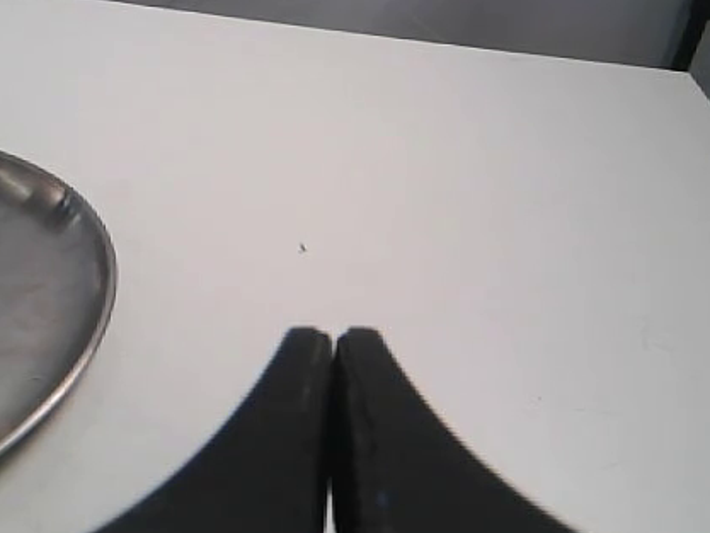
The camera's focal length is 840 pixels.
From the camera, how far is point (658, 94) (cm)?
64.0 centimeters
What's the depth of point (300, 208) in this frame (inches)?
18.0 inches
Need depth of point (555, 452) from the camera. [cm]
35.3 centimeters
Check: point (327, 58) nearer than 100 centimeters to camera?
Yes
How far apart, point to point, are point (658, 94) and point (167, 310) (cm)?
43.6 centimeters
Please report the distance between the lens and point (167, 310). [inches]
14.9 inches
